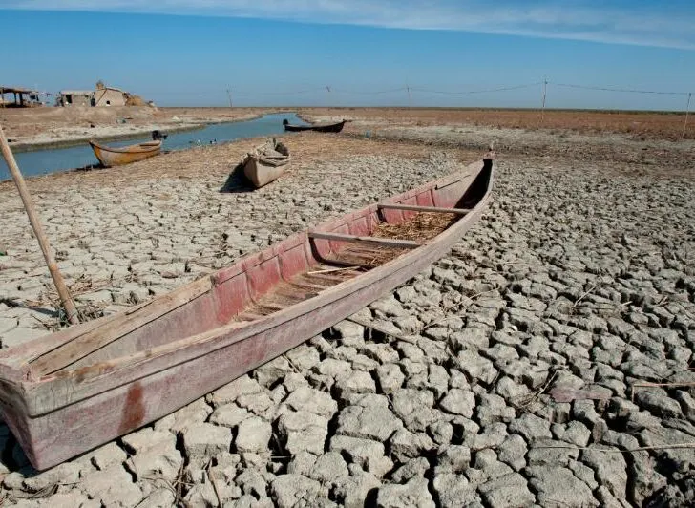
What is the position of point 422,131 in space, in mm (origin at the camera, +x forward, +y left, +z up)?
(28797, -4512, 7385)

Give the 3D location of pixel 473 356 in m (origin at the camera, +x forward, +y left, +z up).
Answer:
(4.14, -1.09, -0.89)

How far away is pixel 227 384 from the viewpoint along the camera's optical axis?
12.2 feet

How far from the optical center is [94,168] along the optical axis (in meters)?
15.6

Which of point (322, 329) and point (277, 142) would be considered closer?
point (322, 329)

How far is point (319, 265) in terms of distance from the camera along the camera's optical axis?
5.89 metres

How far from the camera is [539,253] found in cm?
678

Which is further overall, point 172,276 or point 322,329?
point 172,276

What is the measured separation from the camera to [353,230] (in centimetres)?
689

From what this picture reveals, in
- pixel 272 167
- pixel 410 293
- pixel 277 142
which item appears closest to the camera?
pixel 410 293

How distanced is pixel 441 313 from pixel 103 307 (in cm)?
359

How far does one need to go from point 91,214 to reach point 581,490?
9367mm

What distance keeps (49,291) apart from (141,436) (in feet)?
10.8

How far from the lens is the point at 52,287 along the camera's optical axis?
18.7ft

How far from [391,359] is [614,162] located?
14.1 meters

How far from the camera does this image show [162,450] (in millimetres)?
3082

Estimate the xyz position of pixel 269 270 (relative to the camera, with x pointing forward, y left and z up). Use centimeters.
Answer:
(504, 82, -18)

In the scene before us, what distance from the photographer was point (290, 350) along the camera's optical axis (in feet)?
13.7

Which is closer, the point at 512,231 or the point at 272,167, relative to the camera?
the point at 512,231

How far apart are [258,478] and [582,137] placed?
983 inches

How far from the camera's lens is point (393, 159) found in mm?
15891

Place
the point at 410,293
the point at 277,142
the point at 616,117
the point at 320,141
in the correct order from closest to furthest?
the point at 410,293 → the point at 277,142 → the point at 320,141 → the point at 616,117

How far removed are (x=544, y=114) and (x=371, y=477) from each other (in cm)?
6719
